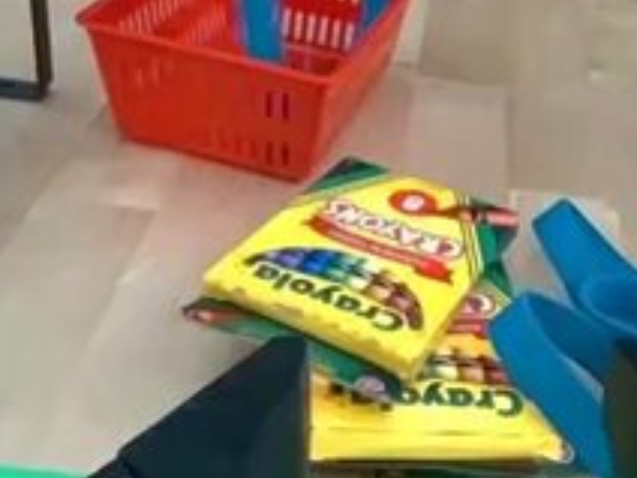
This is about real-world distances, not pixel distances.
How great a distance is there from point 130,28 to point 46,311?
146mm

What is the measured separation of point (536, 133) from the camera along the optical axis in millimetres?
450

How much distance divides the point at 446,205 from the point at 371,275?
4.9cm

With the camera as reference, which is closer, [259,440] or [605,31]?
[259,440]

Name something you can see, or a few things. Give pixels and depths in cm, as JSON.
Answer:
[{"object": "red tray", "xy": [202, 67], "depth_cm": 37.5}]

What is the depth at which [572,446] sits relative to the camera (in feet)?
0.810

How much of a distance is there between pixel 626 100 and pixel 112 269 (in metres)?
0.281

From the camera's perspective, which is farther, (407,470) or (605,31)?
(605,31)

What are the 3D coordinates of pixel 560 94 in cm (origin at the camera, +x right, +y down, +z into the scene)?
(12.2, -7.3, 48.4)

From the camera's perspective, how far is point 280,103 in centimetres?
37.1

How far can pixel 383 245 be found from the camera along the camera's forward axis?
11.58 inches

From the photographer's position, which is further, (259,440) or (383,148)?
(383,148)

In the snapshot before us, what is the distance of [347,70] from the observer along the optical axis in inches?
14.77

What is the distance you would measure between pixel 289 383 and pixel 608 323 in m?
0.205

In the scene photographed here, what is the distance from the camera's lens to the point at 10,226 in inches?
14.20

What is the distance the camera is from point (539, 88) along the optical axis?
0.489m

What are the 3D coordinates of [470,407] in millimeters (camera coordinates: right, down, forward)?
(40, 44, 255)

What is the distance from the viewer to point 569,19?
22.29 inches
